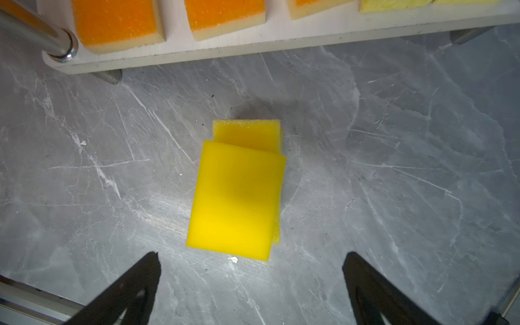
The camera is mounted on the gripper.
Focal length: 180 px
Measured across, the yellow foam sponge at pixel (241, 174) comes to 7.3 cm.
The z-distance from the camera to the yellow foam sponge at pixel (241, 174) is 15.7 cm.
